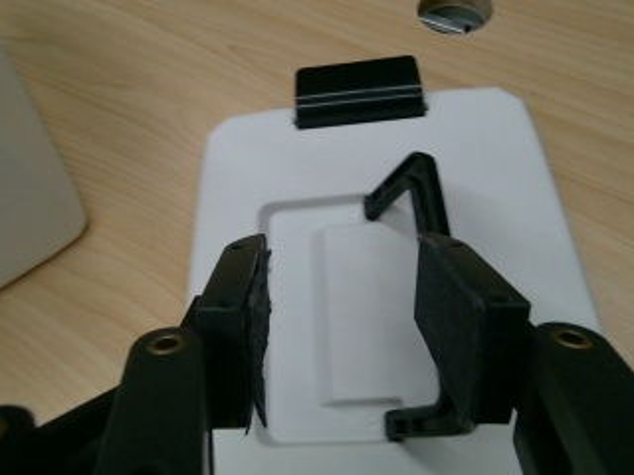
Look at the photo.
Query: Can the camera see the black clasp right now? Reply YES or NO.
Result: YES.
